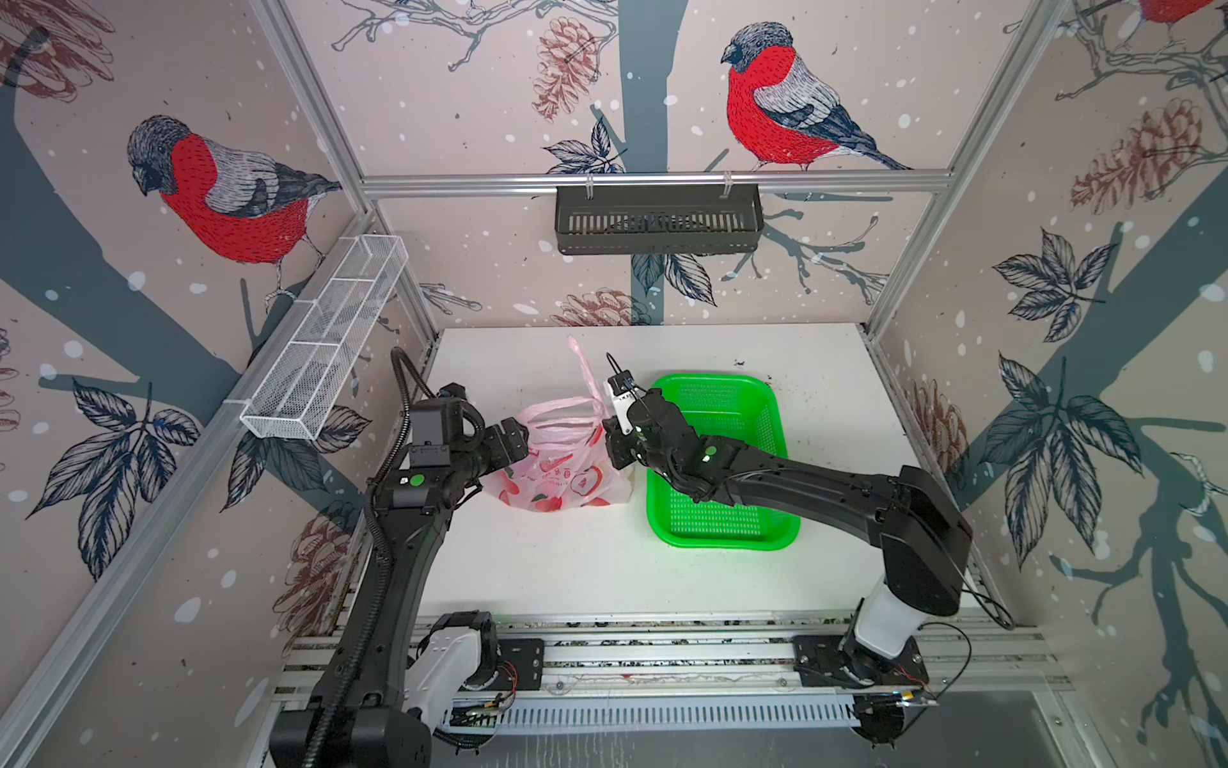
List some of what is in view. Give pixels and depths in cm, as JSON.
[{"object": "white wire mesh shelf", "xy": [324, 334], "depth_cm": 81.0}]
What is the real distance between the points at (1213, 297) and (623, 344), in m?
1.010
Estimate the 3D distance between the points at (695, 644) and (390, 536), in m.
0.544
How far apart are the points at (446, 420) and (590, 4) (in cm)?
71.1
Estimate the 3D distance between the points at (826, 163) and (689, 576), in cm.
86.6
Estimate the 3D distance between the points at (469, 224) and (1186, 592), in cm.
129.1
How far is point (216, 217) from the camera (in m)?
0.659
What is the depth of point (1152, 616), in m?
0.592
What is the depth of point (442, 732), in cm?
68.9
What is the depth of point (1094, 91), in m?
0.678
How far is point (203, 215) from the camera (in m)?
0.637
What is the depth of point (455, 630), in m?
0.640
